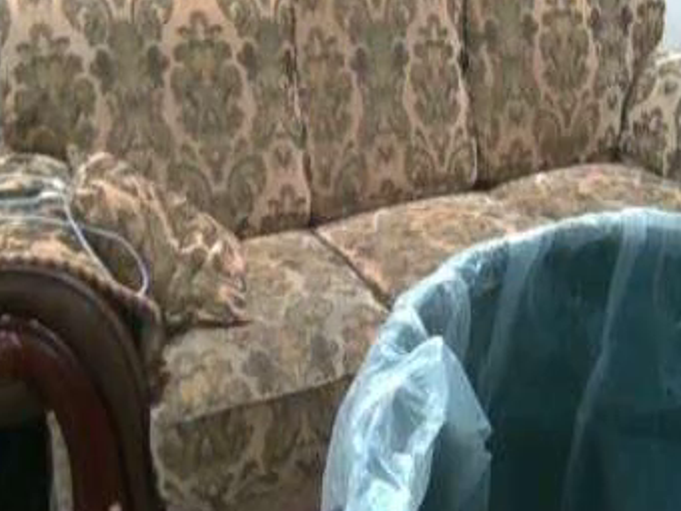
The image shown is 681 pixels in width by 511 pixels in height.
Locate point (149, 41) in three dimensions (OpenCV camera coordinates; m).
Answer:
(-0.480, -0.400, 1.645)

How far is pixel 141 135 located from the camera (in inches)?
64.60

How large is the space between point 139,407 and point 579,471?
982mm

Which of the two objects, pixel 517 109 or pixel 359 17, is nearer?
pixel 359 17

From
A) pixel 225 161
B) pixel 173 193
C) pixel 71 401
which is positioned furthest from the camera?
pixel 225 161

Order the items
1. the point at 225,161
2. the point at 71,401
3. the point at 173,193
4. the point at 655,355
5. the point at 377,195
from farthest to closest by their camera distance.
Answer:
1. the point at 377,195
2. the point at 225,161
3. the point at 173,193
4. the point at 71,401
5. the point at 655,355

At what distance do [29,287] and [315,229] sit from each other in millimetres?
934

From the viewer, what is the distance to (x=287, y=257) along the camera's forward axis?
1.65 m

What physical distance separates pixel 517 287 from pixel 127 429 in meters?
1.00

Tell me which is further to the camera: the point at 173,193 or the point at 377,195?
the point at 377,195

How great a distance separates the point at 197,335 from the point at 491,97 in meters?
1.17

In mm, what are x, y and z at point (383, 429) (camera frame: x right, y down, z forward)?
(13, 41, 204)

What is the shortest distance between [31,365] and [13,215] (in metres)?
0.23

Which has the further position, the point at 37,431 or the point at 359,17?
the point at 359,17

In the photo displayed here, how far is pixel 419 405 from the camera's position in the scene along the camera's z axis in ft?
0.70

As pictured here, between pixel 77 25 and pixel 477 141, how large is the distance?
3.840 ft

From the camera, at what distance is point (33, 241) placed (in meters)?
1.09

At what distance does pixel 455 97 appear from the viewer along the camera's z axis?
2.01m

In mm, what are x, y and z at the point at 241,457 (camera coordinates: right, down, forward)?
(-187, 284, 1198)

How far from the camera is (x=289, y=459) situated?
1.24 metres

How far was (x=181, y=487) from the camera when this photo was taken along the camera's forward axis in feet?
3.84

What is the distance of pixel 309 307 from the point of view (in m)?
1.38

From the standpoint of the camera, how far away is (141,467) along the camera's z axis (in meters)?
1.17
